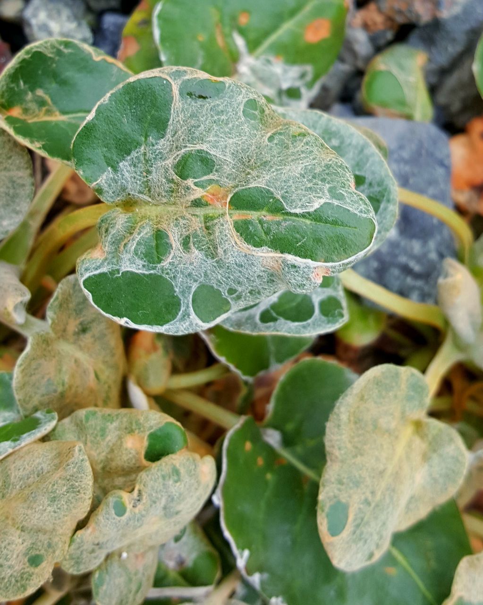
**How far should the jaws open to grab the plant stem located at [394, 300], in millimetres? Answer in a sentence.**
The true width of the plant stem located at [394, 300] is 5 millimetres.

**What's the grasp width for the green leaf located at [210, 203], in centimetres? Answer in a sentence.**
The true width of the green leaf located at [210, 203] is 5 centimetres.

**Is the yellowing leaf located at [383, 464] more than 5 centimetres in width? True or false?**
False.

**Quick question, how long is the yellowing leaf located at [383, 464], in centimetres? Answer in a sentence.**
The maximum extent of the yellowing leaf located at [383, 464] is roughly 5 centimetres.

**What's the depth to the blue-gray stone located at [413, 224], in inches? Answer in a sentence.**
The blue-gray stone located at [413, 224] is at a depth of 10 inches.

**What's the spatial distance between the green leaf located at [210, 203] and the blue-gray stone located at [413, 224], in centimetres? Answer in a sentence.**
The blue-gray stone located at [413, 224] lies at a distance from the green leaf located at [210, 203] of about 10 centimetres.

